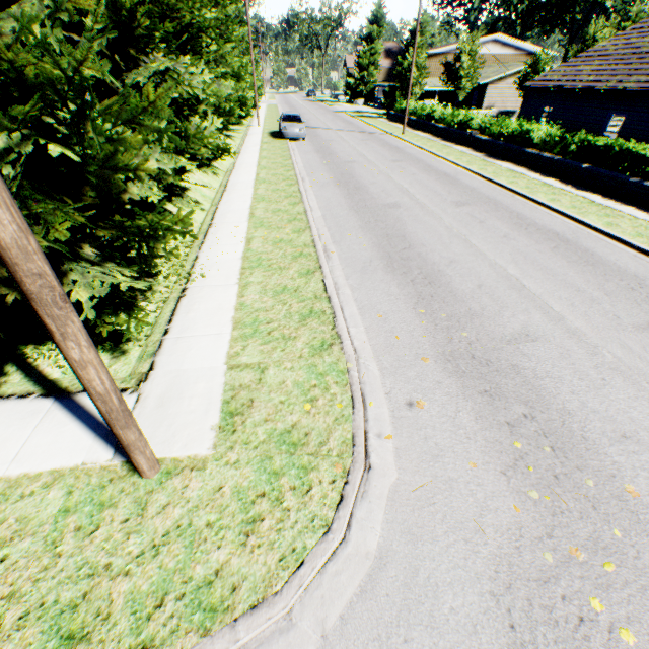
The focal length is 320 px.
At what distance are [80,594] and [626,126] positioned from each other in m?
23.5

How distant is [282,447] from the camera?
4.04 m

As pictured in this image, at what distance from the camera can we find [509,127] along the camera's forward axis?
62.2ft

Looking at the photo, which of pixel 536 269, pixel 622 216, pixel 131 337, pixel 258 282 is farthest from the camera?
pixel 622 216

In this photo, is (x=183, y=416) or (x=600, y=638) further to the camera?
(x=183, y=416)

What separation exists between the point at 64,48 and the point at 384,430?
198 inches

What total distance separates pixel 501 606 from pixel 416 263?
6.88m

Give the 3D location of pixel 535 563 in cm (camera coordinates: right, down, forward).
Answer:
(206, 233, 316)

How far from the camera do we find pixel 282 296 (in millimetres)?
6840

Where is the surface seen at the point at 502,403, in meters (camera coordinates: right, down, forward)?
(2.60, 1.15, 4.74)

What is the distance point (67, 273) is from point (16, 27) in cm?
280

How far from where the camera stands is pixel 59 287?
91.7 inches

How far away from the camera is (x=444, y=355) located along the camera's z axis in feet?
18.3

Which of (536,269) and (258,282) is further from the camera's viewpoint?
(536,269)

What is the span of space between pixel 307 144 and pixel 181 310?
69.7ft

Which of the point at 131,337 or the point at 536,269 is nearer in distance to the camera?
the point at 131,337

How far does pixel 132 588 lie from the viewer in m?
2.92

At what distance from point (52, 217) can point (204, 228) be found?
22.4ft

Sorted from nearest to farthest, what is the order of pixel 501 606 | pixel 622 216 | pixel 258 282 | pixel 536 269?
1. pixel 501 606
2. pixel 258 282
3. pixel 536 269
4. pixel 622 216

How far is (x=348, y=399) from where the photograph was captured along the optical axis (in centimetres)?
466

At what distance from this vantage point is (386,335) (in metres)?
6.02

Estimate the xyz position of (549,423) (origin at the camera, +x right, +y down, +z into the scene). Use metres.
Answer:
(3.09, 1.36, 4.46)

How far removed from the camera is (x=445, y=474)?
387cm
